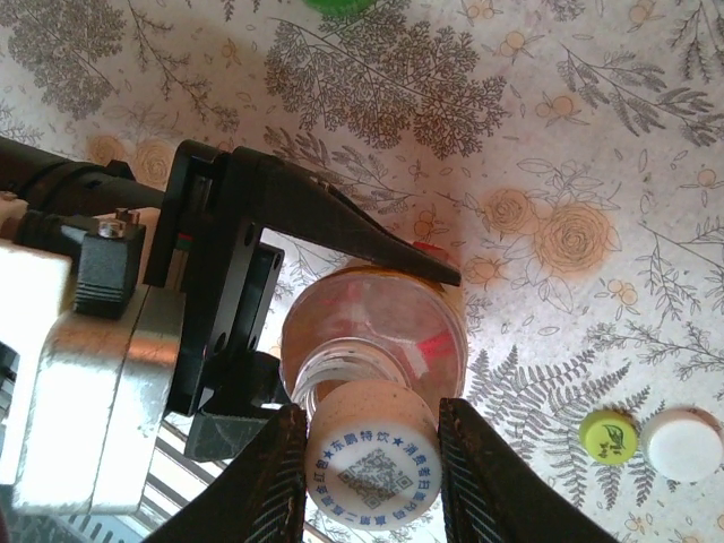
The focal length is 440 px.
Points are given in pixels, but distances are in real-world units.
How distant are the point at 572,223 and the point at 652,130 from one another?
0.216 feet

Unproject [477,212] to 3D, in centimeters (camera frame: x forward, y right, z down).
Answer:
(27.0, 7.0, -3.9)

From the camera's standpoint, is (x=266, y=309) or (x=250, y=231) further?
(x=266, y=309)

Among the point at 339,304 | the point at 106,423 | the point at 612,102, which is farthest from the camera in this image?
the point at 612,102

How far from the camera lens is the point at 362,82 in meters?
0.274

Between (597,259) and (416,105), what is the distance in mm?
143

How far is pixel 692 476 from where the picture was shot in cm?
25.3

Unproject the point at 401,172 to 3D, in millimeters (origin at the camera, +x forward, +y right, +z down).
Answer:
(276, 23, -64)

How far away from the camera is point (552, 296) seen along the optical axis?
26.7 centimetres

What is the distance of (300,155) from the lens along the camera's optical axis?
0.940 feet

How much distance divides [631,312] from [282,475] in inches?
10.08

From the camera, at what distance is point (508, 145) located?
0.860 ft

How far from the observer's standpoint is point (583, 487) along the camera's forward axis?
0.275 m

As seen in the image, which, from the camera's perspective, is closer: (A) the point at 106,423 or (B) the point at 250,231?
(A) the point at 106,423

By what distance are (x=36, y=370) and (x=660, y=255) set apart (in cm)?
29.1

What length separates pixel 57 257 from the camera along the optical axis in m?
0.083

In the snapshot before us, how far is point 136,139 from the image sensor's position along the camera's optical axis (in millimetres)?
307

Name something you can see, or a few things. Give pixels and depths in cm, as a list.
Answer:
- table [588,136]: 25.3 cm
- yellow-green cap [609,437]: 25.8 cm
- spare white cap [681,444]: 25.3 cm
- amber bottle [384,322]: 13.9 cm
